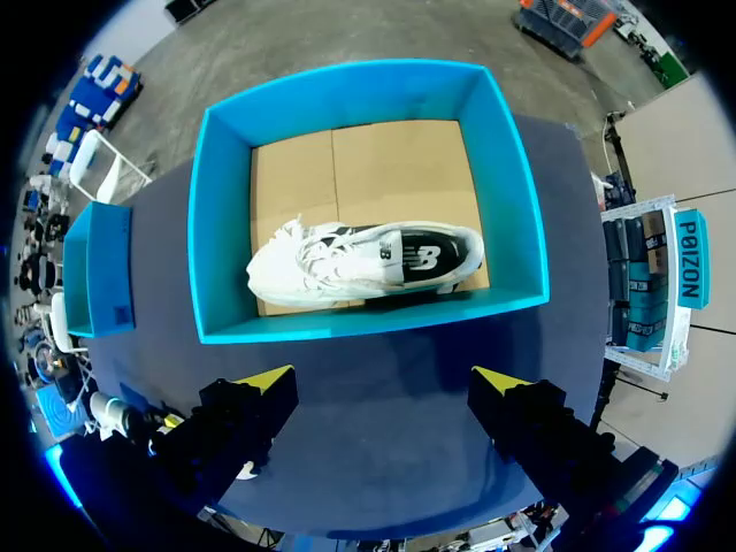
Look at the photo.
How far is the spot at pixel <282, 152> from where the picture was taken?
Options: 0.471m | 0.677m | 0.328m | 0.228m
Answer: 0.328m
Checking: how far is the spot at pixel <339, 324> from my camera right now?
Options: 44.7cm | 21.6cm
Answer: 21.6cm
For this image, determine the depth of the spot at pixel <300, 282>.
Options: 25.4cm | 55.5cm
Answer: 25.4cm
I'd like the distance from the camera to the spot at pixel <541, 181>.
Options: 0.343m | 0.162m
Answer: 0.343m
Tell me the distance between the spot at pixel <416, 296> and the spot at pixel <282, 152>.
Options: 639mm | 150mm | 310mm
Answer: 310mm
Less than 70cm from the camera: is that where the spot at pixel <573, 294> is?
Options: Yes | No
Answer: Yes
